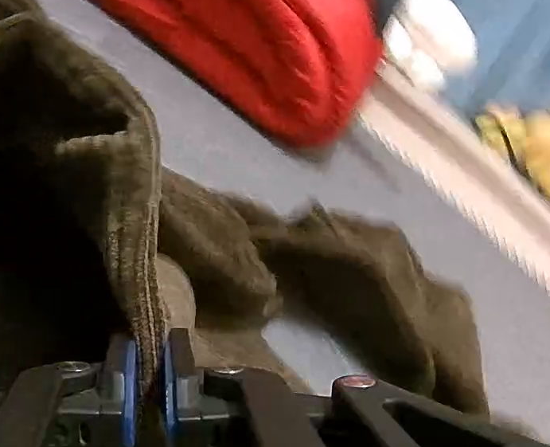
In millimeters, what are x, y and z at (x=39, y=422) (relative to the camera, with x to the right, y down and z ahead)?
(-32, 28, 75)

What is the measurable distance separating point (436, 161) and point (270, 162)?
0.676m

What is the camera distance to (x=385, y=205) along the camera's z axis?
92.7 cm

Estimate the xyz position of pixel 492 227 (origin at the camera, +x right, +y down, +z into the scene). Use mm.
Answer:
(503, 12, 1307)

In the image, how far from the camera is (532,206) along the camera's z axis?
128.0 centimetres

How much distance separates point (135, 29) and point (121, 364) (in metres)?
0.850

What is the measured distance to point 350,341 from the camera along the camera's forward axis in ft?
1.485

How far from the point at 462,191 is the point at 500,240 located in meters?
0.145

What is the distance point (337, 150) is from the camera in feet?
3.355

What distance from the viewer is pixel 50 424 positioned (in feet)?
0.252

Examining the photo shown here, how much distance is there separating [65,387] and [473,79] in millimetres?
1939

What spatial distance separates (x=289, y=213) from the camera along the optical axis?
63.8cm

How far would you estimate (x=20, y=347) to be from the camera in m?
0.239

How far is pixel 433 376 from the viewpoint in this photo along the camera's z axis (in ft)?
1.462

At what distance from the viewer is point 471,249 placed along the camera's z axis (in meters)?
1.086

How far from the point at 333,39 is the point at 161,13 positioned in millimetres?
260

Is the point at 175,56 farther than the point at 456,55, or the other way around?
the point at 456,55

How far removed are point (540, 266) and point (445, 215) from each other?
0.332 m

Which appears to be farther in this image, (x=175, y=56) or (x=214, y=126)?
(x=175, y=56)

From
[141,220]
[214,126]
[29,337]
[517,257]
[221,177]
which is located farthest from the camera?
[517,257]

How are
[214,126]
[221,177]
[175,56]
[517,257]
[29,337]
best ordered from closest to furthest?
[29,337] → [221,177] → [214,126] → [175,56] → [517,257]

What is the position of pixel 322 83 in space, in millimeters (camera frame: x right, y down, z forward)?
(68, -187, 789)
